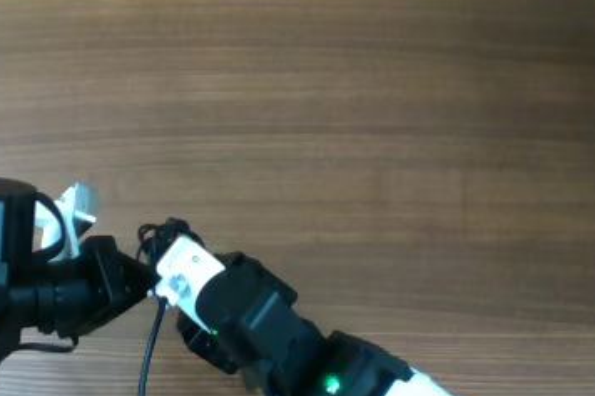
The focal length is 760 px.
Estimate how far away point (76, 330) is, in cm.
70.2
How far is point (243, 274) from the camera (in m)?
0.58
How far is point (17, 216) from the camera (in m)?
0.60
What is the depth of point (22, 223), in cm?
60.4
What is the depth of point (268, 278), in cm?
69.2
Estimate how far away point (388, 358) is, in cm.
54.8
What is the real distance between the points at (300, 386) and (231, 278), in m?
0.10
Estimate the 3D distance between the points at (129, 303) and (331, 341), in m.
0.20
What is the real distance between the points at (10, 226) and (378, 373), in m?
0.30
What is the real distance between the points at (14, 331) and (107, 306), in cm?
9.8
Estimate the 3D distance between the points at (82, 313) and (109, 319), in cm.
3.2
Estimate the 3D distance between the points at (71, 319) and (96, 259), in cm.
5.9
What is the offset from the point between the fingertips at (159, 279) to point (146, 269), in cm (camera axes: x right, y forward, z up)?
-1.2, -1.5, 1.0
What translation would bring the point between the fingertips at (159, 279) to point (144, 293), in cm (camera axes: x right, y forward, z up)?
-1.3, -3.0, -1.3
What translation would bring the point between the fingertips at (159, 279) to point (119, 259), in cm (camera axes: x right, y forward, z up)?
-3.6, -4.5, 1.8
